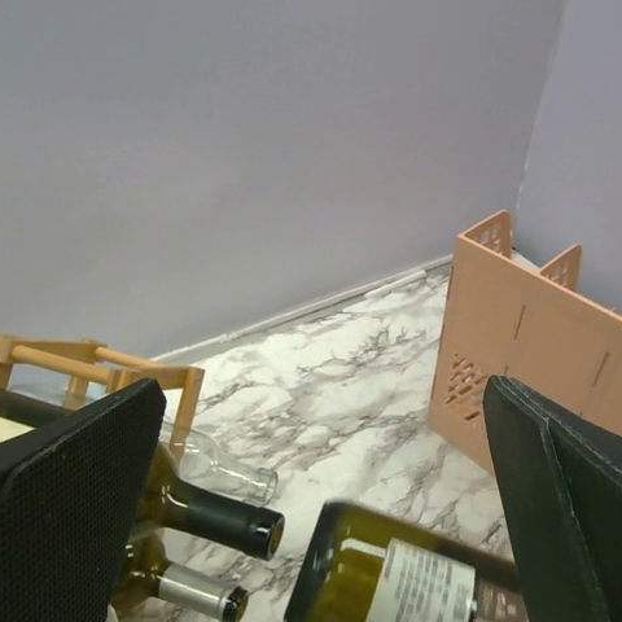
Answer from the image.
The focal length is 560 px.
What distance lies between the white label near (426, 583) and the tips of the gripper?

163 millimeters.

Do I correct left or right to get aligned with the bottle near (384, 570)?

Right.

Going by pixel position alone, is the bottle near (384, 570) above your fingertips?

No.

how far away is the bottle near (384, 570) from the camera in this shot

267 millimeters.

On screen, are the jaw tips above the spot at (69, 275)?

No.

